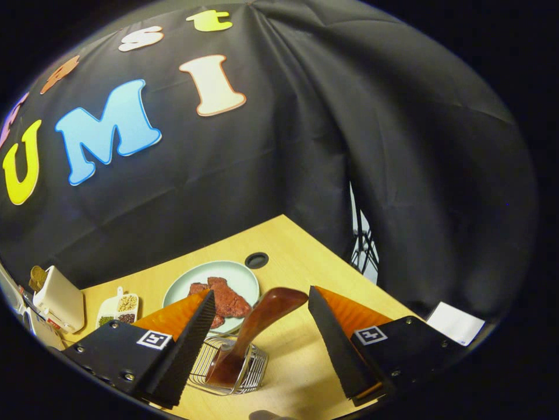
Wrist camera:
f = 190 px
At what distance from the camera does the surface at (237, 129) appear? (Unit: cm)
54.3 cm
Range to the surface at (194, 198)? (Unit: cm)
54.2 cm
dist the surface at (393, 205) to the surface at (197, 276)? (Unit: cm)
58.8 cm
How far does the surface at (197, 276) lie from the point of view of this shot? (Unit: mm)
371 mm
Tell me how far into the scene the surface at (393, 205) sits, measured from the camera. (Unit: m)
0.510 m
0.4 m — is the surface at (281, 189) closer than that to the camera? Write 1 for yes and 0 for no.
0
